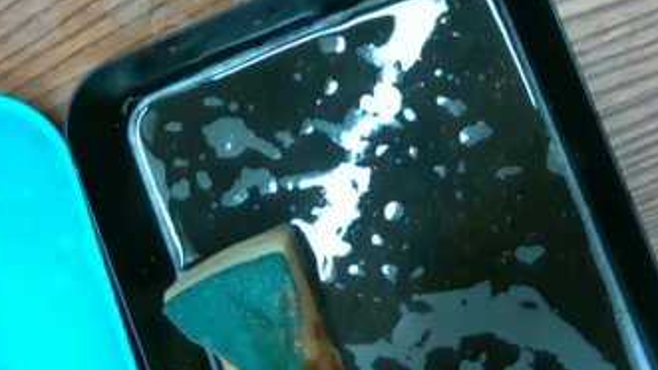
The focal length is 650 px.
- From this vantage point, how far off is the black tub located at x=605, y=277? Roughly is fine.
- 25 centimetres.
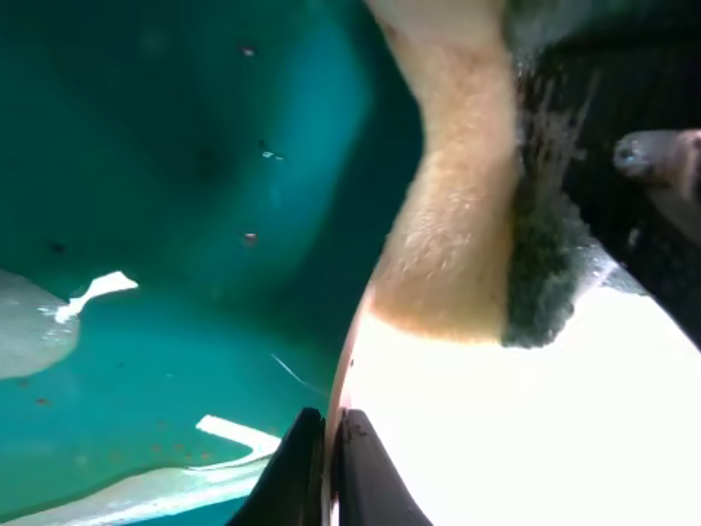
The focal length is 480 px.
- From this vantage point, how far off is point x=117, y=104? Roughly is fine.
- 7 centimetres.
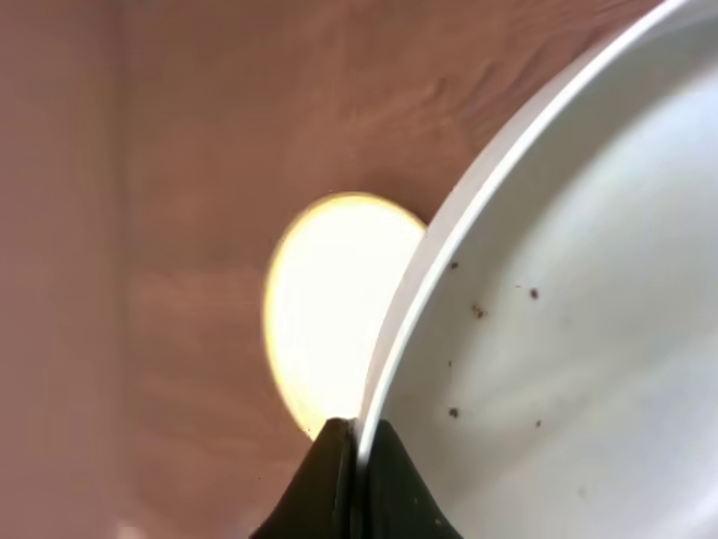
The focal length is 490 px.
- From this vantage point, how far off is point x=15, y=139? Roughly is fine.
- 55 centimetres.
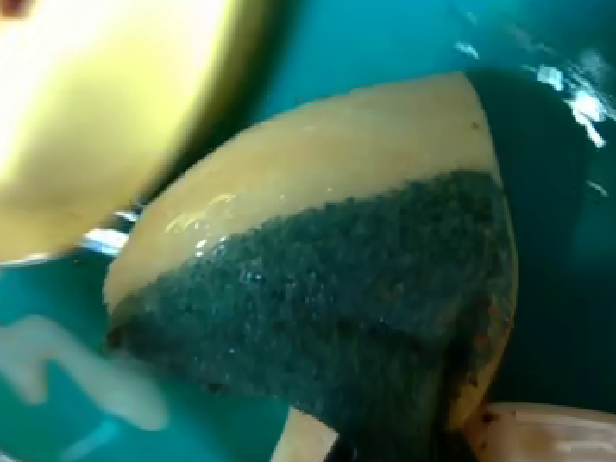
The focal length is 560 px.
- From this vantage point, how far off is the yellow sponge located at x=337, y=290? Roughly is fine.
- 8 centimetres.
